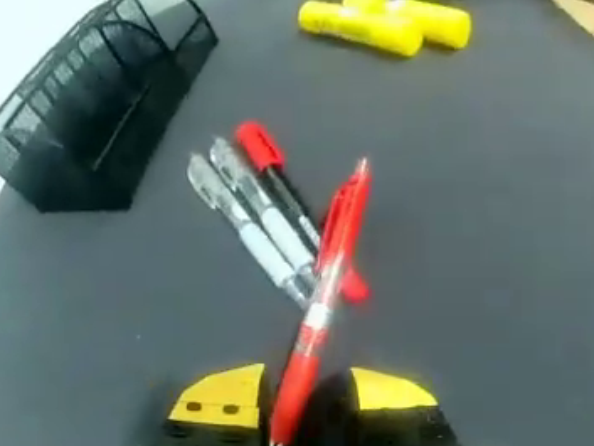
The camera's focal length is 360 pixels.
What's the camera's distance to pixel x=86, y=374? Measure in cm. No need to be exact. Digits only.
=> 17
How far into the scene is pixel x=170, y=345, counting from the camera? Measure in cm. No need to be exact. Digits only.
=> 17
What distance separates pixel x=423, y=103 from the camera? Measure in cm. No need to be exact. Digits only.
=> 20
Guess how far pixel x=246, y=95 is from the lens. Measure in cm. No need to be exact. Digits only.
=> 26
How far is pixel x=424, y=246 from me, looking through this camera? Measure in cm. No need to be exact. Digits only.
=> 16
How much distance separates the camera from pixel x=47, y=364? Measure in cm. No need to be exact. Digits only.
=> 18
